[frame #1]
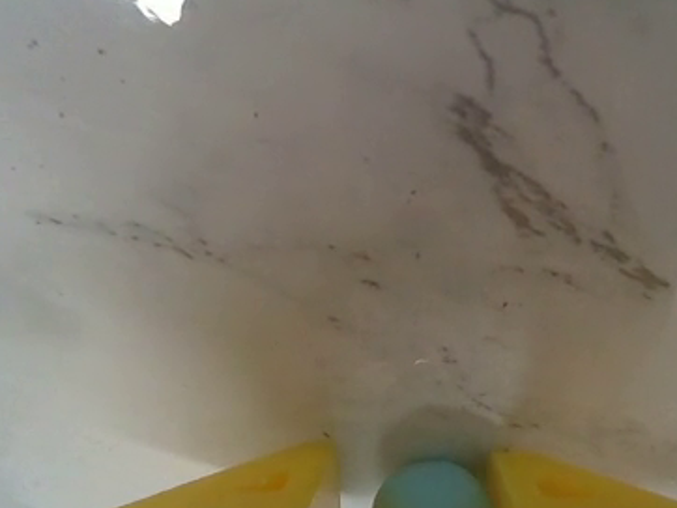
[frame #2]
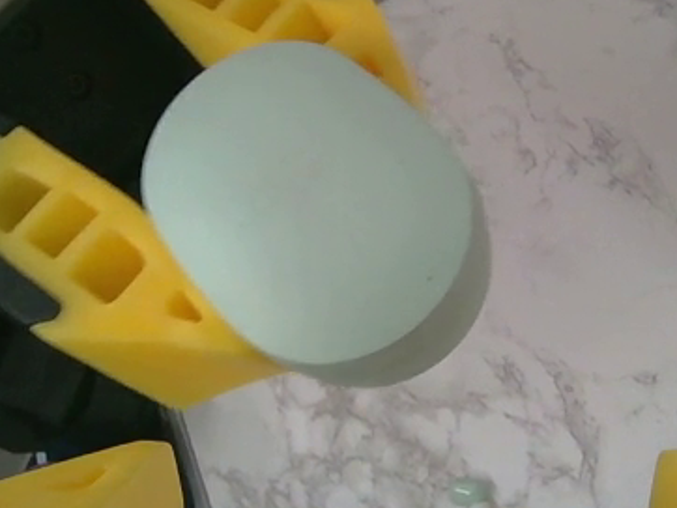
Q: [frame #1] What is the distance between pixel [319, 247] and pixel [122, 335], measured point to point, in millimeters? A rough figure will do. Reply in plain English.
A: The actual distance between pixel [319, 247] and pixel [122, 335] is close to 26 mm.
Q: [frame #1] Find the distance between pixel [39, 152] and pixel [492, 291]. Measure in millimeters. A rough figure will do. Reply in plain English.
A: A string stretched from pixel [39, 152] to pixel [492, 291] would measure 44 mm.
